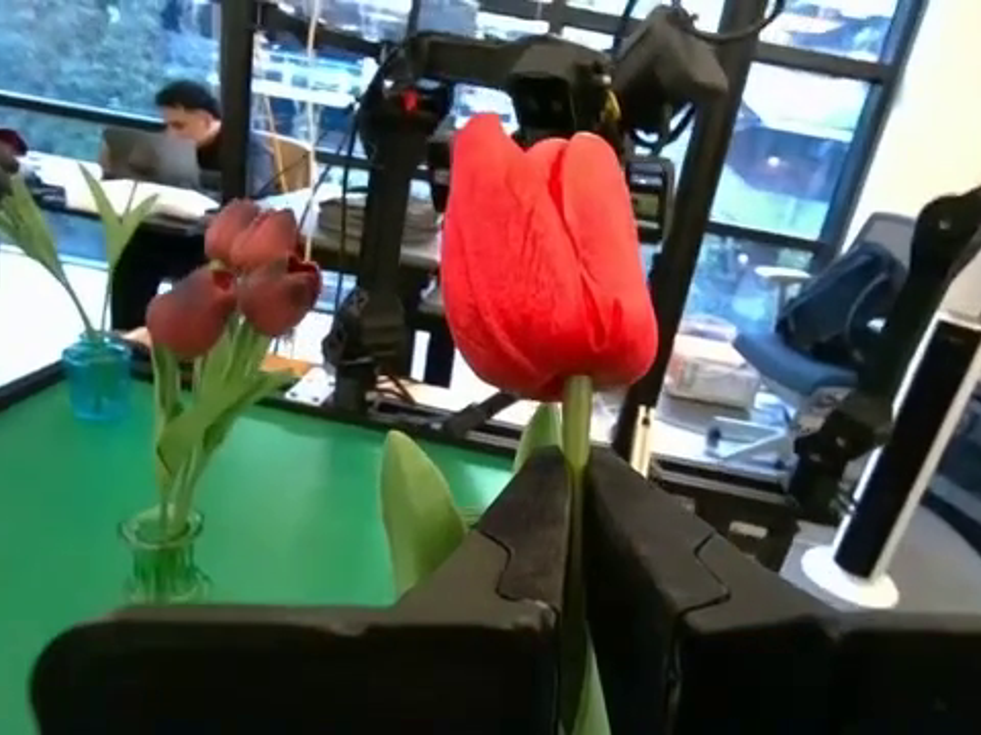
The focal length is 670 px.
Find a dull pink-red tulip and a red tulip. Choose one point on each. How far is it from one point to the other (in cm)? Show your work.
Dull pink-red tulip: at (278, 288), depth: about 33.3 cm
Red tulip: at (542, 272), depth: about 9.8 cm
Difference in the image plane: about 12.2 cm
Depth difference = 33.3 - 9.8 = 23.5 cm
Distance = sqrt(difference in the image plane^2 + depth difference^2) = sqrt(12.2^2 + 23.5^2) = 26.5 cm
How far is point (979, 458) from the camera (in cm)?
263.4
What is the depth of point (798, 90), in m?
3.286
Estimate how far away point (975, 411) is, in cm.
263.1
